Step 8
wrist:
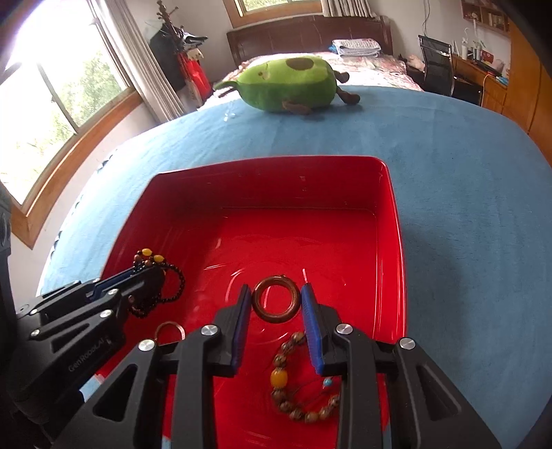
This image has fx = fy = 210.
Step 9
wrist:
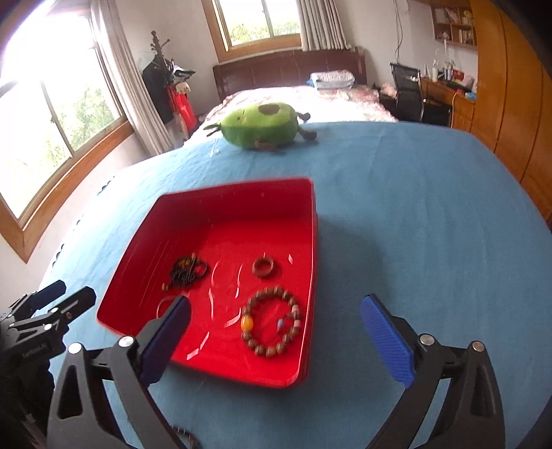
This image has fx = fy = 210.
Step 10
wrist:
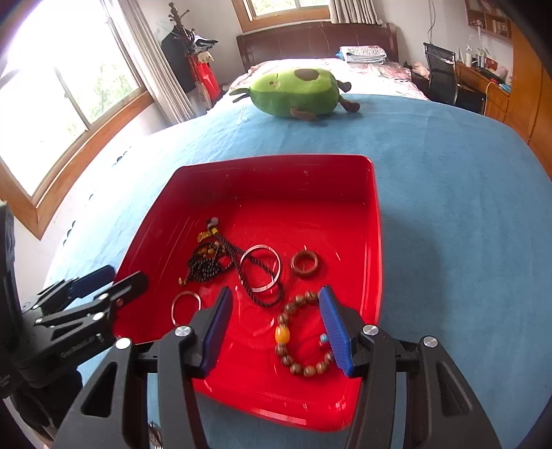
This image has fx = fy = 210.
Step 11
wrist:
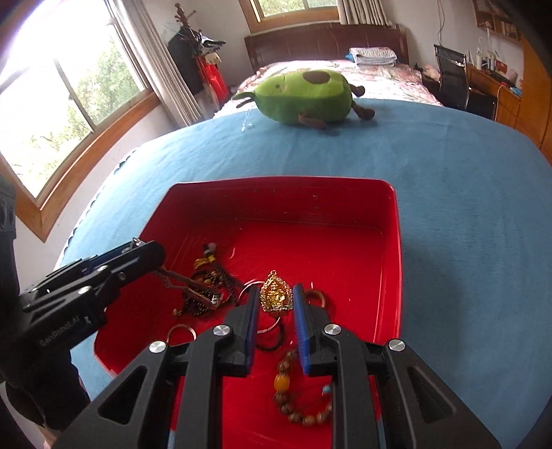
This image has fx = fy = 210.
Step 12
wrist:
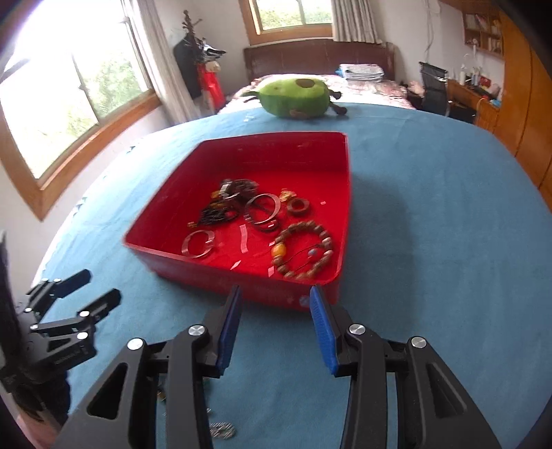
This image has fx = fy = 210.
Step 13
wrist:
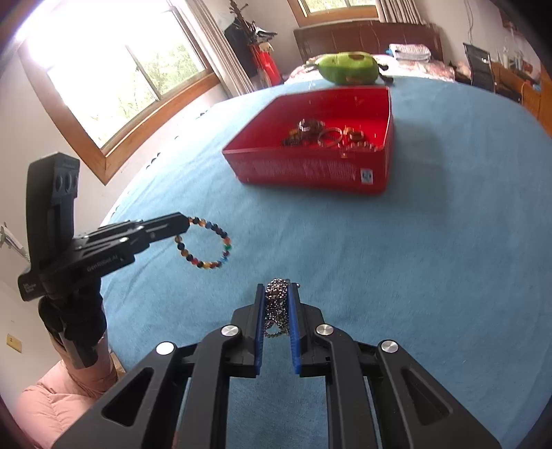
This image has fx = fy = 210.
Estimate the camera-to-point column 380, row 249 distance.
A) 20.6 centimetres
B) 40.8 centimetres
A
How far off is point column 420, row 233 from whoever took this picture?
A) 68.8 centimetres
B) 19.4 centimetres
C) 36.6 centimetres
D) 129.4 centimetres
B
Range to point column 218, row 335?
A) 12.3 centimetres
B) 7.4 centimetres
B
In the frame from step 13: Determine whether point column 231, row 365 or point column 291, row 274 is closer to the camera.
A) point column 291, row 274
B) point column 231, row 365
B
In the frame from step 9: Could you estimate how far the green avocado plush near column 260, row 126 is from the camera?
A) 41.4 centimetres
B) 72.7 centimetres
A
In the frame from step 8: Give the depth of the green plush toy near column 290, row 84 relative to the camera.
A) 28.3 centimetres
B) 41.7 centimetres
A
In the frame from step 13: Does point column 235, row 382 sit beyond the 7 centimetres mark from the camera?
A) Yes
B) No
A
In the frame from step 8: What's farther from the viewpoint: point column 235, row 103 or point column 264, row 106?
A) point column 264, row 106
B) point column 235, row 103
B
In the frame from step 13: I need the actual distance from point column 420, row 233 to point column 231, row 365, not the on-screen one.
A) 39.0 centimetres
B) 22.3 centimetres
B
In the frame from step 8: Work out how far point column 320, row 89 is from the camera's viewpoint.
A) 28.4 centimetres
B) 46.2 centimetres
A
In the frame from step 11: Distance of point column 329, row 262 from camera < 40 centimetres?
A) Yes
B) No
A
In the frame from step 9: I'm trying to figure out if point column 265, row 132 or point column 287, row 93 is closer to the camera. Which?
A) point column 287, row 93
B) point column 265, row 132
B
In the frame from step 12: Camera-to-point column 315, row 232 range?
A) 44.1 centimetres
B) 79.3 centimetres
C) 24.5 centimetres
C
